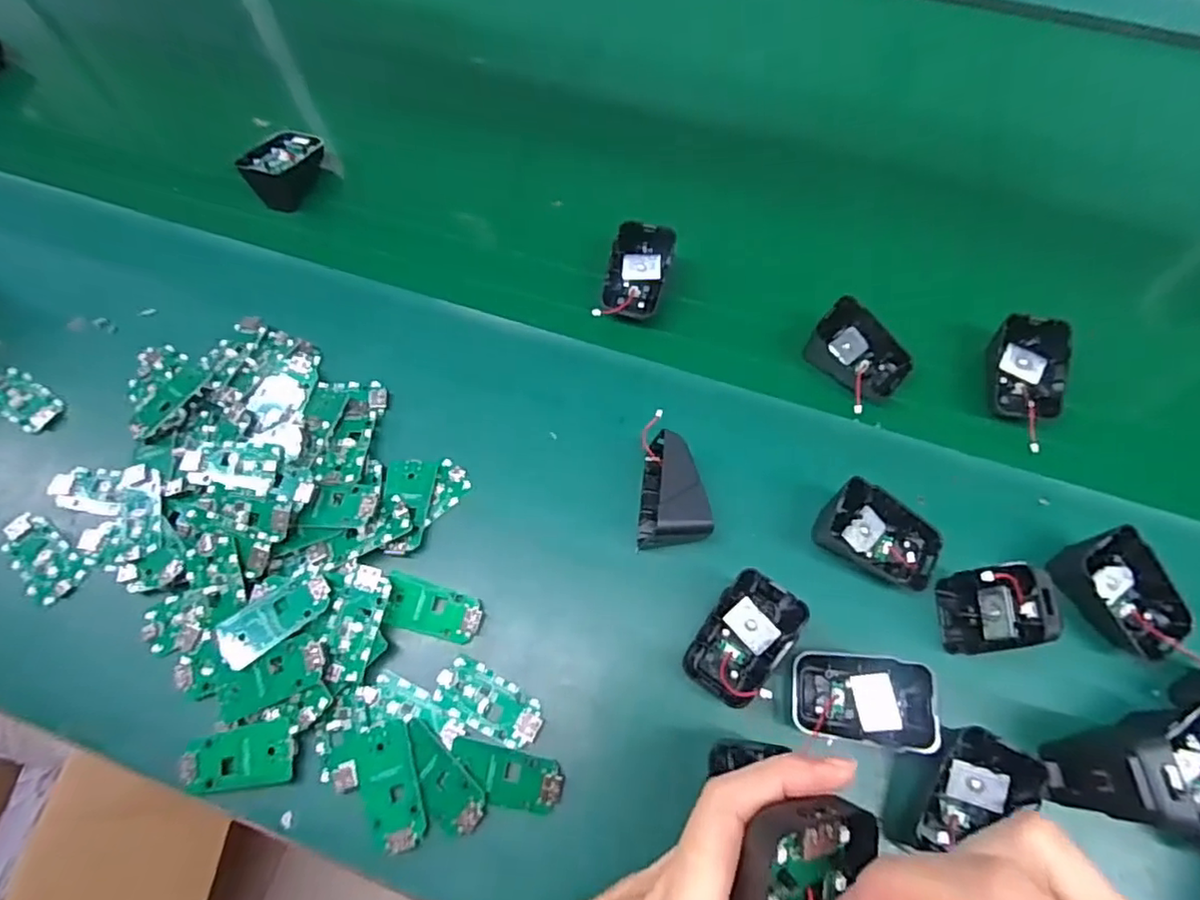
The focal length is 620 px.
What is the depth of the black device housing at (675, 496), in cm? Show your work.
Edge pixels: (665, 428), (665, 546)
True span ≈ 7.3 cm
Span in the image = 546 − 428 = 118 px
Depth = focal length × true span ÷ span in the image = 620 × 7.3 ÷ 118 = 38.4 cm
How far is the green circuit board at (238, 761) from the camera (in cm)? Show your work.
Edge pixels: (180, 769), (296, 747)
True span ≈ 6.5 cm
Span in the image = √((296 − 180)² + (769 − 747)²) = 118 px
Depth = focal length × true span ÷ span in the image = 620 × 6.5 ÷ 118 = 34.2 cm
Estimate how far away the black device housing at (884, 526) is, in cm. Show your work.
Edge pixels: (825, 504), (934, 568)
True span ≈ 7.6 cm
Span in the image = √((934 − 825)² + (568 − 504)²) = 126 px
Depth = focal length × true span ÷ span in the image = 620 × 7.6 ÷ 126 = 37.4 cm
